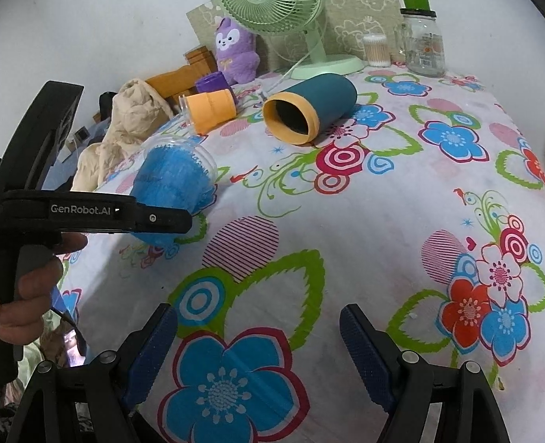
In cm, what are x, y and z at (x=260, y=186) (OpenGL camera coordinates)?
(-1.1, 3.2, -22.0)

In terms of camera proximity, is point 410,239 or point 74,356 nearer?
point 410,239

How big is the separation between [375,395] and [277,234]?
12.6 centimetres

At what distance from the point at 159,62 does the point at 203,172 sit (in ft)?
2.772

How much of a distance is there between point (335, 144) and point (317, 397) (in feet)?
0.716

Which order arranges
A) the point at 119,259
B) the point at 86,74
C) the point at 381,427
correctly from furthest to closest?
the point at 86,74
the point at 119,259
the point at 381,427

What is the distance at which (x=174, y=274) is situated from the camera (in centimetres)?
17.6

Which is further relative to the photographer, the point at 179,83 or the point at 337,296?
the point at 179,83

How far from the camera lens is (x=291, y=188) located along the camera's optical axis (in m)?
0.205

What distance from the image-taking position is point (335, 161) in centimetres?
21.4

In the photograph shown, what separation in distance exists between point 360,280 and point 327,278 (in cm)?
2.0

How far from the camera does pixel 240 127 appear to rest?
339 millimetres

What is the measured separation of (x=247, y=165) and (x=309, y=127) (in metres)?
0.077

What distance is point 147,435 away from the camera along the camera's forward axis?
89 millimetres

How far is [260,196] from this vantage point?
0.209 meters

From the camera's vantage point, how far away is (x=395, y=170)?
0.183 meters

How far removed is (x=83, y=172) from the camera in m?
0.527

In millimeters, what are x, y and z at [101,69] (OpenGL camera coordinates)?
(-801, 771, -783)

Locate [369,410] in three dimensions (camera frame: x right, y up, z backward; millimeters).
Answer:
(47, -86, -81)

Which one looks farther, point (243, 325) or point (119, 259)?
point (119, 259)

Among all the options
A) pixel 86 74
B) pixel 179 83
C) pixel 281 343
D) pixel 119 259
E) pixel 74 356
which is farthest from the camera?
pixel 86 74

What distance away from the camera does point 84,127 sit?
1.054 m

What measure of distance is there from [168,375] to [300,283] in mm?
102
